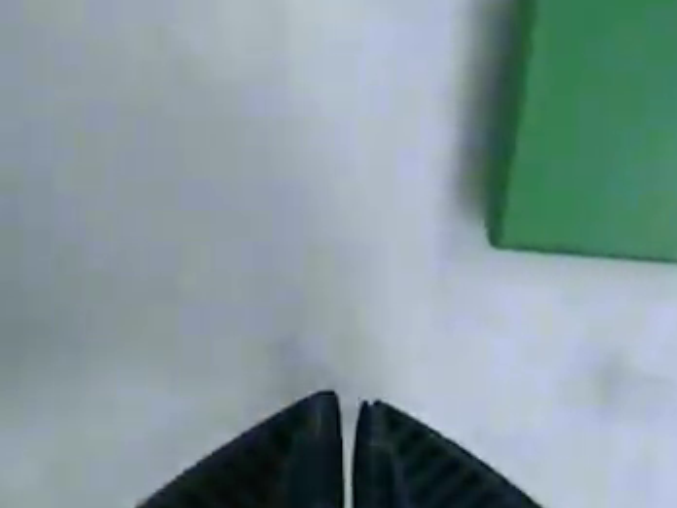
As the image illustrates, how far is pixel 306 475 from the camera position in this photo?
0.364ft

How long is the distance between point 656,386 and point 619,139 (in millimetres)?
41

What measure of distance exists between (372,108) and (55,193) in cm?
4.3

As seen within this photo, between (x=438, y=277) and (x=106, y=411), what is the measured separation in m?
0.052

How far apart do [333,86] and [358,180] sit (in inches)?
0.49

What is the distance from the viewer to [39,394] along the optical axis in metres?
0.129

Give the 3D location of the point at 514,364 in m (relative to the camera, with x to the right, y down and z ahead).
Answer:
(0.025, 0.016, 0.123)

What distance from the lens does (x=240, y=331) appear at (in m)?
0.124

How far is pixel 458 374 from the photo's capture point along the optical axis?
124mm

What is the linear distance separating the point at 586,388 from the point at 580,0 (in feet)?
0.179

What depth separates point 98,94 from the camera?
0.115m

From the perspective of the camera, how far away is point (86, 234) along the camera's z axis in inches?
4.75

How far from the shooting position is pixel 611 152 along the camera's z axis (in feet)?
0.336

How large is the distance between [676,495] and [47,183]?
0.100 meters

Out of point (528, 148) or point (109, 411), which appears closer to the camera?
point (528, 148)

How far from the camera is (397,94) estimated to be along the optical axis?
0.112 meters

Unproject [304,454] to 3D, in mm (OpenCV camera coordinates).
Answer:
(-4, 26, 111)

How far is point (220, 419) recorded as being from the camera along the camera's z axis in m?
0.129

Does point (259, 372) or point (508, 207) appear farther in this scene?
point (259, 372)

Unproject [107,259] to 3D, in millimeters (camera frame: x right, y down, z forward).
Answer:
(-31, 1, 122)
